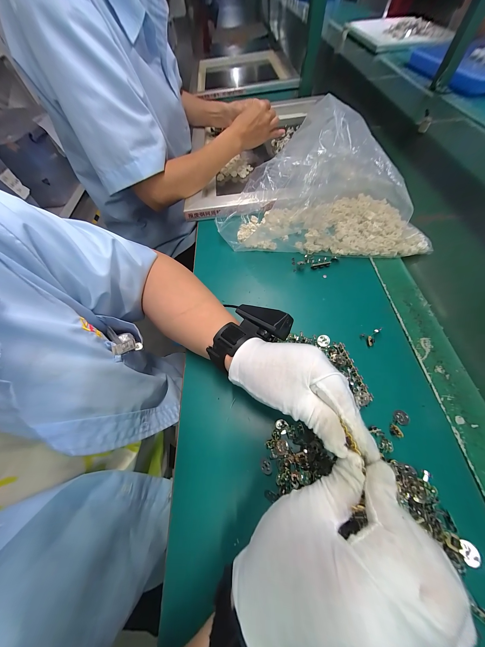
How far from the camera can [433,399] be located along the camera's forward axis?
24.1 centimetres

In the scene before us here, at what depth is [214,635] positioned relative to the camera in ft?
0.399

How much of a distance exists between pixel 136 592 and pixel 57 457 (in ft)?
0.579

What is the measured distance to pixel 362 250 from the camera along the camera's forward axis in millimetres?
349

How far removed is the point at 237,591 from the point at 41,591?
12.1cm

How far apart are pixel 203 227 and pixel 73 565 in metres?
0.490

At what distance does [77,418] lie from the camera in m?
0.171

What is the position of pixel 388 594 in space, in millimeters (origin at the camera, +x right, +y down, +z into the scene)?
(65, 121, 92)

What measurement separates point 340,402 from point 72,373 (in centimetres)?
21.9

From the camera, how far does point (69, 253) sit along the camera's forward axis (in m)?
0.206

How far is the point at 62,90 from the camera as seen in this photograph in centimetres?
30.0

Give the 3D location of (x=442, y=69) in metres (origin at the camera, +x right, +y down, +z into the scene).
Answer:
(0.692, -0.876, 0.710)

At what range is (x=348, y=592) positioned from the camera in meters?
0.096

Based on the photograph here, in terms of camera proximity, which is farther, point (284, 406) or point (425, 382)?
point (425, 382)

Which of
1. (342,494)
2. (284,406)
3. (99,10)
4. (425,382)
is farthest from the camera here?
(99,10)

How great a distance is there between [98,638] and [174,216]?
2.233 ft

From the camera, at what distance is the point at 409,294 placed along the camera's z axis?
0.311 m

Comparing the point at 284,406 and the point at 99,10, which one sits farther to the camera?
the point at 99,10

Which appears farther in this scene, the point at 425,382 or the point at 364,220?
the point at 364,220

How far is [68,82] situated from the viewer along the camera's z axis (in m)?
0.291

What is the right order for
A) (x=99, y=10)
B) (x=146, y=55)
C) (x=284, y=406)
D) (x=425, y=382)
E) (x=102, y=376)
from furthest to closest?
(x=146, y=55)
(x=99, y=10)
(x=425, y=382)
(x=102, y=376)
(x=284, y=406)

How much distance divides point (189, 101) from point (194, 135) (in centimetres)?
7.2

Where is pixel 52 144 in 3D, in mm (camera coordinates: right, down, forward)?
(-1316, -1239, 1421)
